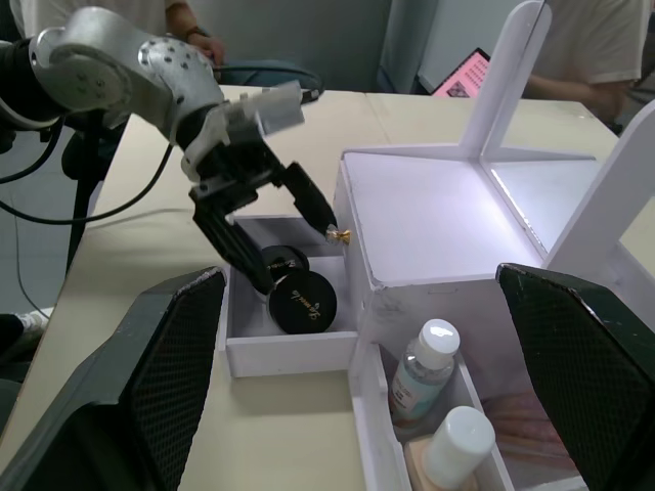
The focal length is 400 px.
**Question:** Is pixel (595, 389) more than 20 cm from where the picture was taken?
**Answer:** no

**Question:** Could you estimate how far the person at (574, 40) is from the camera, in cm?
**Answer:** 92.5

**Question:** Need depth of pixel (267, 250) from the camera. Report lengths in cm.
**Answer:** 34.6

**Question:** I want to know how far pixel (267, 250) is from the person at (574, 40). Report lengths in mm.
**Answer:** 974

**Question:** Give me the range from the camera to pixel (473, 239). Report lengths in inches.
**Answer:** 10.7

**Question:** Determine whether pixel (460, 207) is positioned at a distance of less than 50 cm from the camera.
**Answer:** yes

